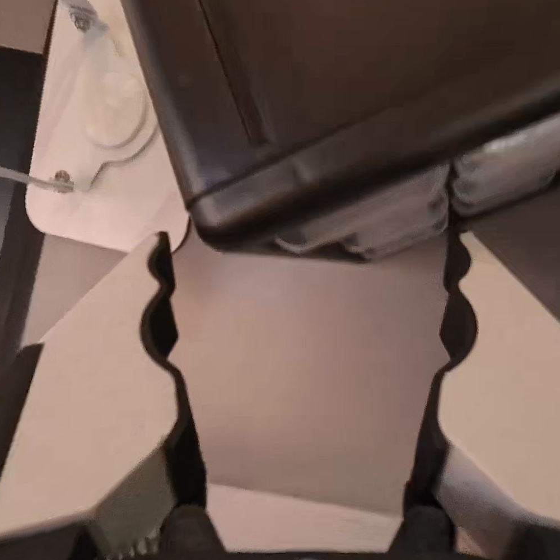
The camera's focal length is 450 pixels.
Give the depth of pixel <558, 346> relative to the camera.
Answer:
approximately 83 mm
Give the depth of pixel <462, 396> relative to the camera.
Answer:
approximately 75 mm
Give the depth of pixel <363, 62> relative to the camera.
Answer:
approximately 103 mm
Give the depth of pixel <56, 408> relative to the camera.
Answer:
approximately 78 mm
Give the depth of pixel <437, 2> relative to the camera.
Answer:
approximately 97 mm
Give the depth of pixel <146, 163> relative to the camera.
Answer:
approximately 380 mm
